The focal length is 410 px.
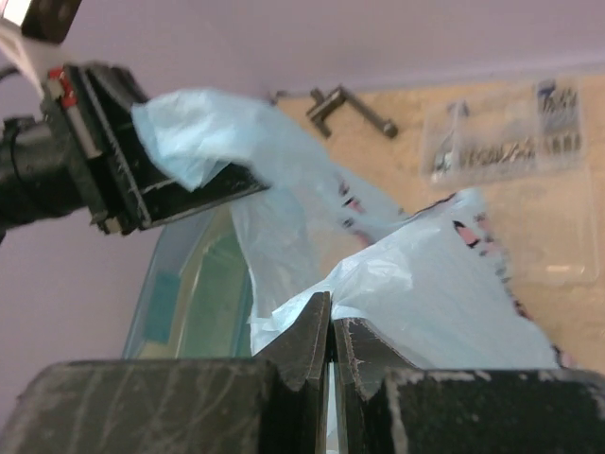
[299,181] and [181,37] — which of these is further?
[181,37]

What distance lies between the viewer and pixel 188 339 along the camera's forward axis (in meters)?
0.72

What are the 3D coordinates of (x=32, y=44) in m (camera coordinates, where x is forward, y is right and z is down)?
(0.236, -0.147, -0.099)

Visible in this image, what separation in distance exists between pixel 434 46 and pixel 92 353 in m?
0.81

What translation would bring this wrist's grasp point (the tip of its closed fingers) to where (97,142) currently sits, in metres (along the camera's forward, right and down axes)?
(0.092, -0.125, -0.075)

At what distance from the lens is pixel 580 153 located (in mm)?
443

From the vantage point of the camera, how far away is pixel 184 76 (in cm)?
84.6

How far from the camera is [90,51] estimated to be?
725 mm

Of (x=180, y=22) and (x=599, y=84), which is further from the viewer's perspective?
(x=180, y=22)

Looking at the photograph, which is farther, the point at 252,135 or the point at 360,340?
the point at 252,135

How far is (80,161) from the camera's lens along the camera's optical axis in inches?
9.40

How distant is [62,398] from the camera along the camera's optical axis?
0.03 metres

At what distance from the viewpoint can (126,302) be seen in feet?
2.71

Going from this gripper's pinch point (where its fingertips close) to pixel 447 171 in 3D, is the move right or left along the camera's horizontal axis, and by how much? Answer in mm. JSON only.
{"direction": "right", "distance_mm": 190}

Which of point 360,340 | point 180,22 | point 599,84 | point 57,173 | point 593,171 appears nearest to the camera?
point 360,340

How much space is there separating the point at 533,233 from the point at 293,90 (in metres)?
0.64

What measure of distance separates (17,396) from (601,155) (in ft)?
3.10

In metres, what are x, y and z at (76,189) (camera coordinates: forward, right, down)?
(0.259, -0.136, -0.022)

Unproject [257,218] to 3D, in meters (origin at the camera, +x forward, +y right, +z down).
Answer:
(0.250, -0.026, -0.005)

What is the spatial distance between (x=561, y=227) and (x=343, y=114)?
0.45 meters

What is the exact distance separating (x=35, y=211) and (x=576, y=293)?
0.47 meters

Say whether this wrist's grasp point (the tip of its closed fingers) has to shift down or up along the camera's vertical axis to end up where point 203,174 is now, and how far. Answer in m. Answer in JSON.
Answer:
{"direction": "up", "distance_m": 0.059}

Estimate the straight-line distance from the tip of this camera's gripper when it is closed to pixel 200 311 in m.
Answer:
0.63

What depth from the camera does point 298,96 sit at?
0.90 m

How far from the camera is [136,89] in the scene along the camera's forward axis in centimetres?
27.1

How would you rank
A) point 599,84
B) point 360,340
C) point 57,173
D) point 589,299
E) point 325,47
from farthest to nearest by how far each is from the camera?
point 325,47 > point 599,84 > point 589,299 > point 57,173 > point 360,340

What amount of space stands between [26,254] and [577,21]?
0.88 m
